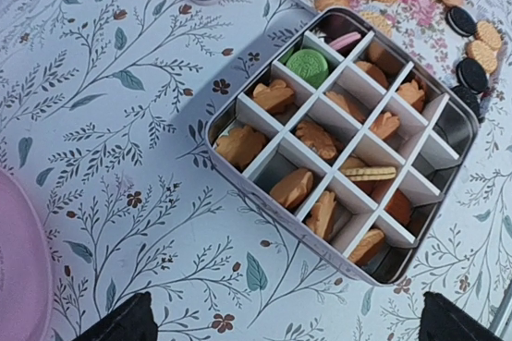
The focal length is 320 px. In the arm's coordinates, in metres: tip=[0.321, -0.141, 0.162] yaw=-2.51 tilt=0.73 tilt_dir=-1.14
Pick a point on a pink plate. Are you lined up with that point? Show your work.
Pink plate: pixel (23, 275)
Where the gripper would land, going straight down: (254, 269)
Gap right in the image ≈ -0.215 m
Gap up in the image ≈ -0.025 m
Image right, in the arm's axes = (cos(yaw), sin(yaw)) = (cos(-2.51), sin(-2.51)) = (-0.807, -0.590)
Image up, in the arm's axes = (-sin(yaw), cos(yaw)) = (0.590, -0.807)
Move = gap right × image right + gap up × image up = -0.215 × (-0.807, -0.590) + (-0.025) × (0.590, -0.807) = (0.159, 0.147) m
New position = tip + move = (0.321, -0.141) + (0.159, 0.147) = (0.480, 0.006) m
Distance to move = √(0.159² + 0.147²) = 0.217 m
Lined up (within 0.02 m)? 0.217 ≥ 0.02, so no
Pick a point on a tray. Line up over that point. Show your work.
Tray: pixel (430, 146)
Where the gripper would land, going straight down: (254, 269)
Gap right in the image ≈ 0.152 m
Gap up in the image ≈ 0.102 m
Image right, in the arm's axes = (cos(yaw), sin(yaw)) = (cos(-2.51), sin(-2.51)) = (-0.807, -0.590)
Image up, in the arm's axes = (-sin(yaw), cos(yaw)) = (0.590, -0.807)
Move = gap right × image right + gap up × image up = 0.152 × (-0.807, -0.590) + 0.102 × (0.590, -0.807) = (-0.062, -0.172) m
New position = tip + move = (0.321, -0.141) + (-0.062, -0.172) = (0.259, -0.313) m
Distance to move = √((-0.062)² + (-0.172)²) = 0.183 m
Lined up already (within 0.02 m)? 0.183 ≥ 0.02, so no
